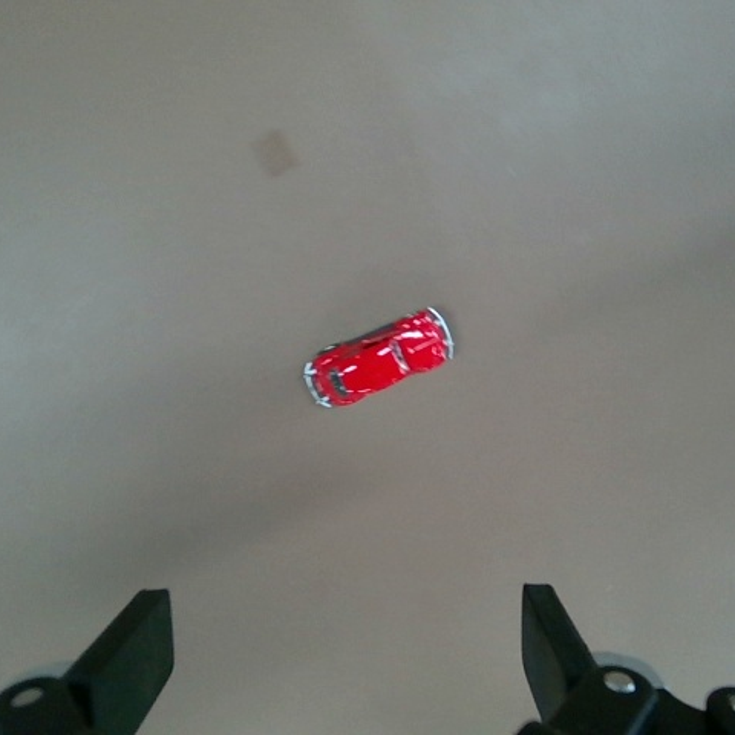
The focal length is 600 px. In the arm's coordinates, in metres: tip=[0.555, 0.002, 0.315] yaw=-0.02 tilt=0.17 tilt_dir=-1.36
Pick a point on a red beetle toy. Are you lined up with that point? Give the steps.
Red beetle toy: at (349, 371)
Going straight down, the gripper lands at: (357, 358)
Offset right in the picture ≈ -0.006 m
Offset up in the picture ≈ -0.010 m
Picture right, in the arm's axes = (cos(yaw), sin(yaw)) = (cos(-0.02), sin(-0.02)) = (1.000, -0.020)
Picture up, in the arm's axes = (-sin(yaw), cos(yaw)) = (0.020, 1.000)
Move = offset right * picture right + offset up * picture up = -0.006 * (1.000, -0.020) + (-0.010) * (0.020, 1.000) = (-0.006, -0.010) m
Target = tip + move = (0.555, 0.002) + (-0.006, -0.010) = (0.549, -0.008) m
Distance to move = sqrt((-0.006)^2 + (-0.010)^2) = 0.012 m
Lined up (within 0.02 m)? 0.012 < 0.02, so yes
